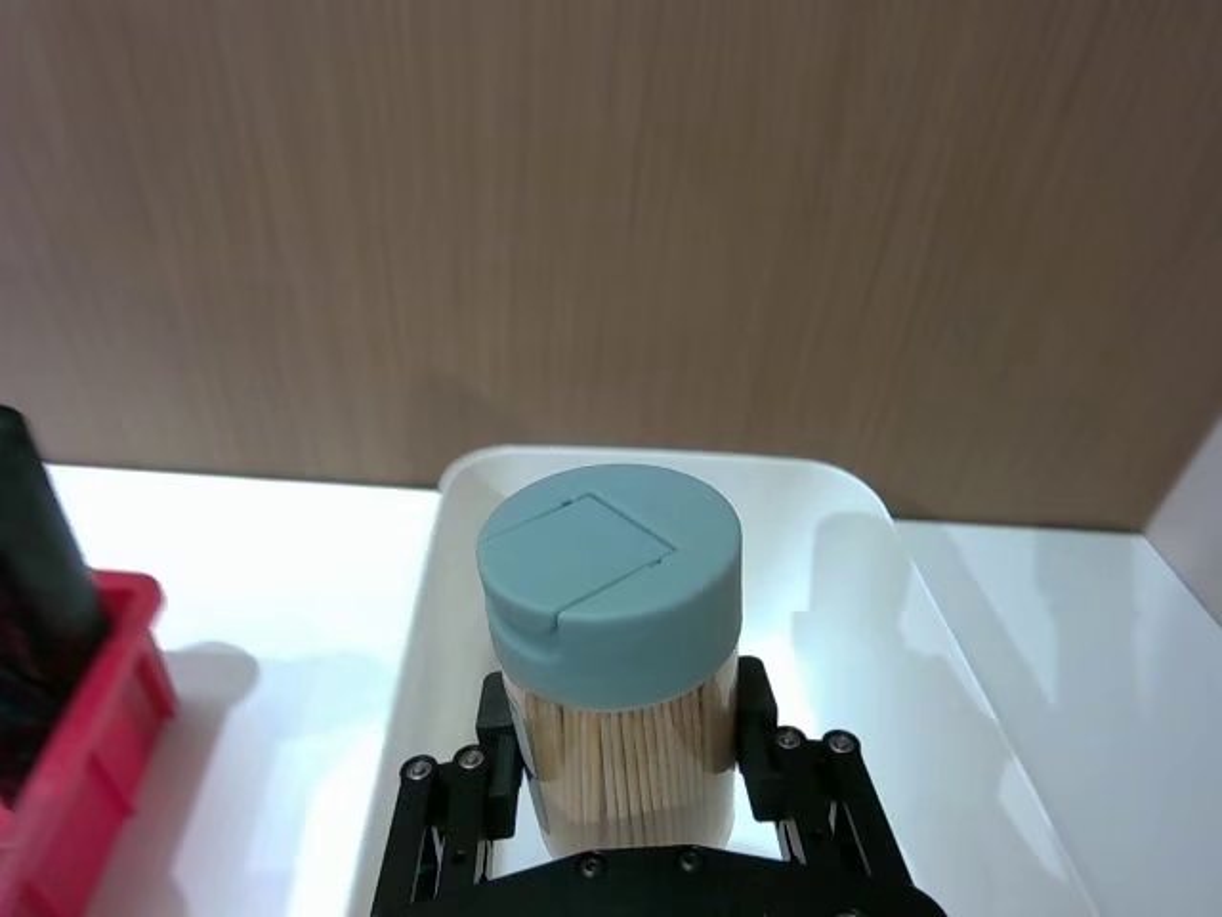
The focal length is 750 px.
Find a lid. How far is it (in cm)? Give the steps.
Pixel: (608, 562)
Edges: (484, 586), (739, 586)
Apparent size = 739 - 484 = 255 px
Real size ≈ 4.1 cm
Depth = focal length · real size / apparent size = 750 · 4.1 / 255 = 12.1 cm
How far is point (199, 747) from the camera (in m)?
0.34
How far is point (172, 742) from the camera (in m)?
0.34
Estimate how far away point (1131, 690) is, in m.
0.41
